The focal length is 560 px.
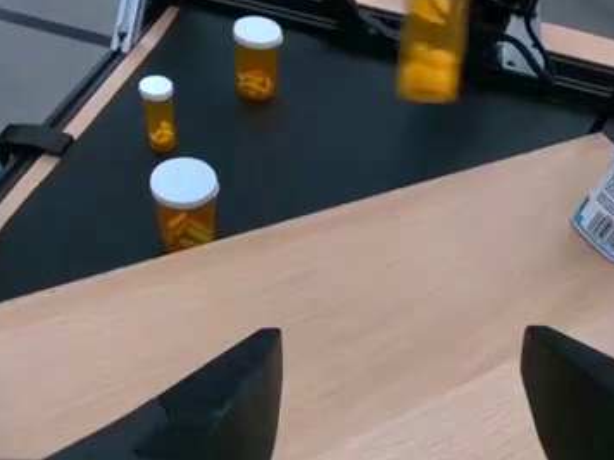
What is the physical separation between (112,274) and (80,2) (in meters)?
2.391

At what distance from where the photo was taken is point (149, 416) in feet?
0.228

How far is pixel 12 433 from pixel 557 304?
9.01 inches

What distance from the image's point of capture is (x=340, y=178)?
509 millimetres

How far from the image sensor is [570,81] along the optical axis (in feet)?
2.070

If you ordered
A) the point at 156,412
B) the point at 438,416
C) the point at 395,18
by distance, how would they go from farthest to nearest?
1. the point at 395,18
2. the point at 438,416
3. the point at 156,412

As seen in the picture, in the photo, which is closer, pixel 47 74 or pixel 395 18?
pixel 395 18

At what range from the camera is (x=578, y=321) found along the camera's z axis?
0.247m

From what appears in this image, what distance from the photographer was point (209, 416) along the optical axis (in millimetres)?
69

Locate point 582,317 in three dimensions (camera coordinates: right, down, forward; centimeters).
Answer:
(12.8, 4.1, 24.9)

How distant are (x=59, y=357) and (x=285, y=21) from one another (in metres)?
0.539

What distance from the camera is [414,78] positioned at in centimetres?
22.8

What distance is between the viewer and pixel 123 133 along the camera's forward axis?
521 mm

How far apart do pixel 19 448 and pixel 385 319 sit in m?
0.144

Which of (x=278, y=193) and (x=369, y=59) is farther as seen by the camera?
(x=369, y=59)

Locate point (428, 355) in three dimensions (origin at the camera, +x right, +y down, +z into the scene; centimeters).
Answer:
(5.1, 5.3, 22.9)

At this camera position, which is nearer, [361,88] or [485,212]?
[485,212]

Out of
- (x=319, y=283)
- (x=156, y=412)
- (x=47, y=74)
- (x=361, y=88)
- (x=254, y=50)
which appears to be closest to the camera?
(x=156, y=412)

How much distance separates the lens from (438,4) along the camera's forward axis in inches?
8.26

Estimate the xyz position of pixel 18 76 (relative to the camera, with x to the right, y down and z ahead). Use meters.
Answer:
(-0.960, -0.511, 1.944)

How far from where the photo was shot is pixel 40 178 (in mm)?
475

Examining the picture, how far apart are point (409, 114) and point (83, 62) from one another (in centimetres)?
175.1

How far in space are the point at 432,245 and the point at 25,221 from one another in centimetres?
32.8
